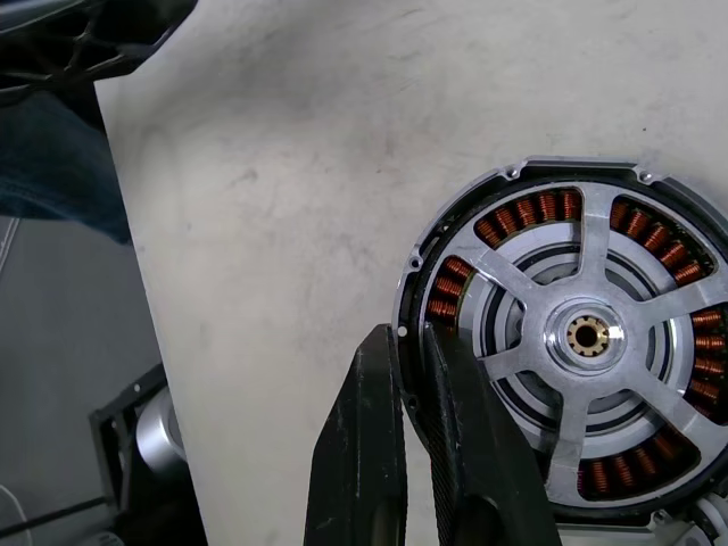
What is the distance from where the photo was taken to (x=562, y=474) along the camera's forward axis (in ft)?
0.29

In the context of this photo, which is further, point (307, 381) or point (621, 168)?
point (307, 381)

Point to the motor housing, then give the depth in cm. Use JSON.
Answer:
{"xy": [569, 341], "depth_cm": 8.9}

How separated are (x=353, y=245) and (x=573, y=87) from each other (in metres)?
0.09

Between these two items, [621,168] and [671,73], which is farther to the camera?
[671,73]

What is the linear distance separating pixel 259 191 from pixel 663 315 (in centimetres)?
15.2

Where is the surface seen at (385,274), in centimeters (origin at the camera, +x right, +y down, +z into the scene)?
(1.0, 0.1, 15.8)

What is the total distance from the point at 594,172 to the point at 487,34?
0.09 meters

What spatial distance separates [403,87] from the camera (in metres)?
0.17

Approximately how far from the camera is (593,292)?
0.09 meters

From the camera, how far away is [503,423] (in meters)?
0.07

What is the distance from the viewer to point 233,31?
21.8 cm

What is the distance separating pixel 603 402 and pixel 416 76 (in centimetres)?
13.0

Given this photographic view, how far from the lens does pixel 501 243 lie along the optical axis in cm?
9.8

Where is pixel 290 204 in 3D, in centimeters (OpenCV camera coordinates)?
(-2.7, -2.7, 18.3)

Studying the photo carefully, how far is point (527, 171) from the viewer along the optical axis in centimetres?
10.1

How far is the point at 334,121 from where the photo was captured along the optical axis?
18.0cm

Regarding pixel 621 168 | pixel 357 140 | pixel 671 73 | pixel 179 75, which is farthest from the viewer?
pixel 179 75
